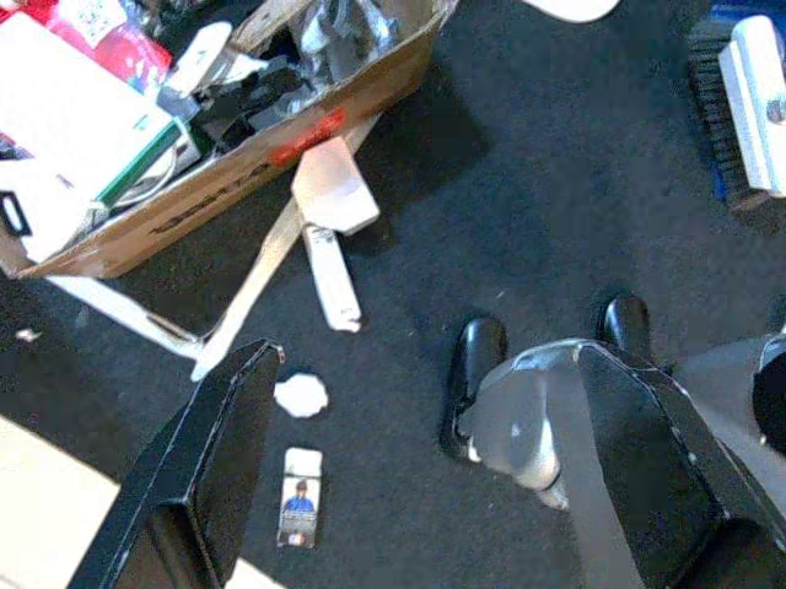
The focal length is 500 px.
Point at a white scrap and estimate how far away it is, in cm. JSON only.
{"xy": [301, 395], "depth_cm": 63.3}
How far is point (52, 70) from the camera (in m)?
0.495
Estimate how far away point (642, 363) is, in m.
0.092
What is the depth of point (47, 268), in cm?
46.9
